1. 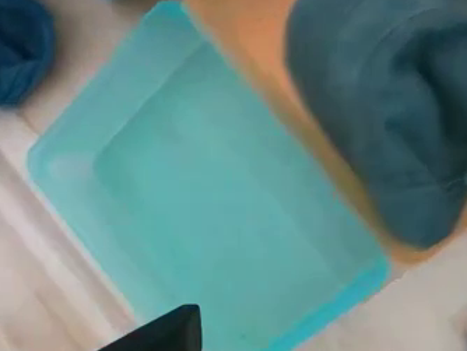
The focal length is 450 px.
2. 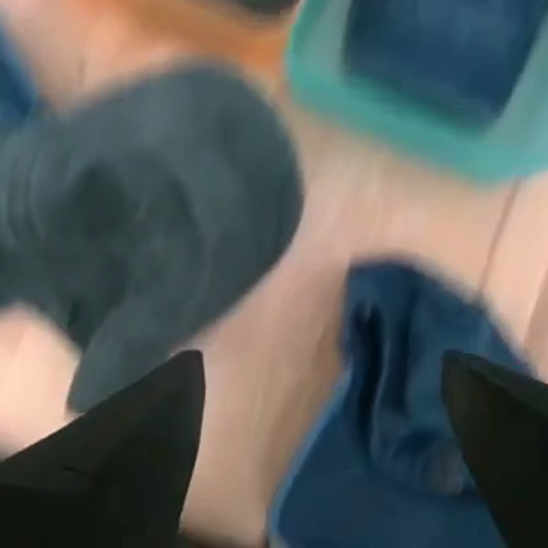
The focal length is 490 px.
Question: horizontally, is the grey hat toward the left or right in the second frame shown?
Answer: left

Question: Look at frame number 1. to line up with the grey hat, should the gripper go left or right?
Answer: right

